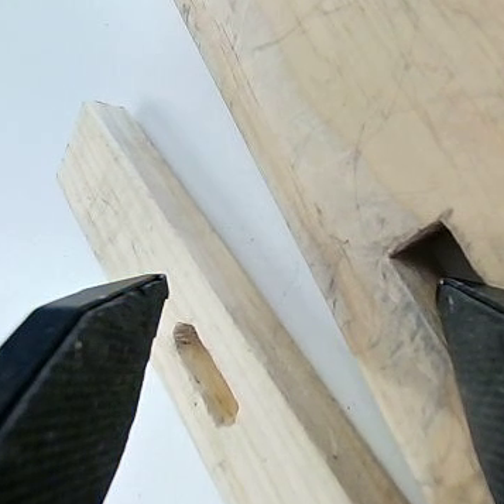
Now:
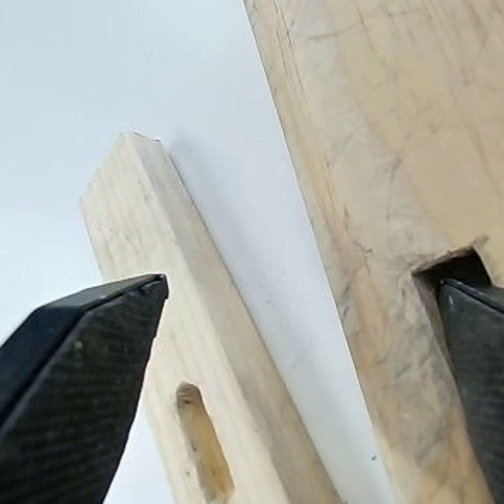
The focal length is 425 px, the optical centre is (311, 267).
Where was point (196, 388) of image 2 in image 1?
[192, 327]
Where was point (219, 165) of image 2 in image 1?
[184, 119]
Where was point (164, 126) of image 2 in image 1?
[126, 92]
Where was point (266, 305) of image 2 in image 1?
[247, 244]
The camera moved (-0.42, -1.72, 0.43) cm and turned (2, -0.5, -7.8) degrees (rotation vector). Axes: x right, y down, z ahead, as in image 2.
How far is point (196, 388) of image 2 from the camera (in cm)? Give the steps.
Match in image 1: (192, 327)
Lens distortion: small
Without the rotation = (192, 327) rotated by (-2, 0.5, 7.8) degrees = (187, 325)
Parallax in y = 325 - 388 = -63 px
Pixels from centre = 325 - 267 = 58 px
Depth = (focal length * move down - pixels from centre * move ahead) / parallax = (425 * (-1.72) - 58 * 0.43) / (-63) = (-731 - 24.94) / (-63) = -755.94 / (-63) = 12.0 cm
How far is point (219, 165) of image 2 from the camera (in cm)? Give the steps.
Match in image 1: (184, 119)
Lens distortion: small
Without the rotation = (184, 119) rotated by (-2, 0.5, 7.8) degrees = (209, 120)
Parallax in y = 120 - 165 = -45 px
Pixels from centre = 120 - 267 = -147 px
Depth = (focal length * move down - pixels from centre * move ahead) / parallax = (425 * (-1.72) - (-147) * 0.43) / (-45) = (-731 - (-63.21)) / (-45) = -667.79 / (-45) = 14.8 cm
